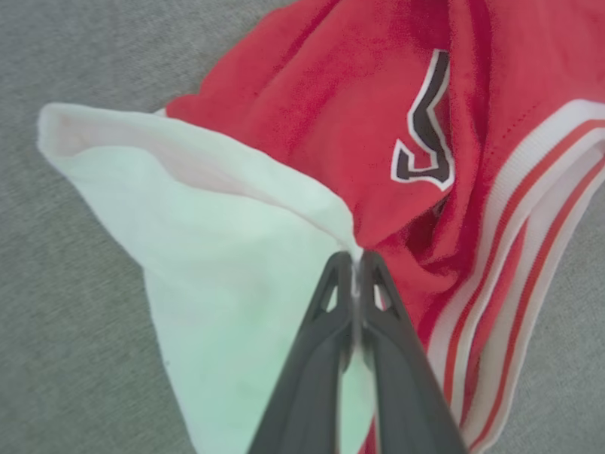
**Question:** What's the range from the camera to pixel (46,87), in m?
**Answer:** Approx. 0.176 m

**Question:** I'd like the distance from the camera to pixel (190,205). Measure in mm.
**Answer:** Approx. 132 mm

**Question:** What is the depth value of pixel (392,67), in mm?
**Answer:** Approx. 146 mm

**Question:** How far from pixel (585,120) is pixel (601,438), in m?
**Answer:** Approx. 0.184 m

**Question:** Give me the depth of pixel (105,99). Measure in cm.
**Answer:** Approx. 17.6 cm

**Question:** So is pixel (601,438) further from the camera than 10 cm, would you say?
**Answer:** Yep

